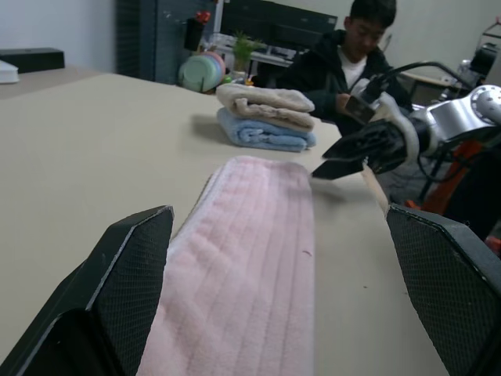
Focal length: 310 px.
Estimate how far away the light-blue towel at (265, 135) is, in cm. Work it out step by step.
Physical span ≈ 15.8 cm
Endpoints: (220, 123), (306, 147)
Span in the image = √((306 − 220)² + (147 − 123)²) = 89 px
Depth = focal length × physical span / span in the image = 310 × 15.8 / 89 = 55.0 cm
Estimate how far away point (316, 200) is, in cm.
38.7
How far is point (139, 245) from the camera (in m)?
0.077
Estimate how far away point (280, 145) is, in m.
0.537
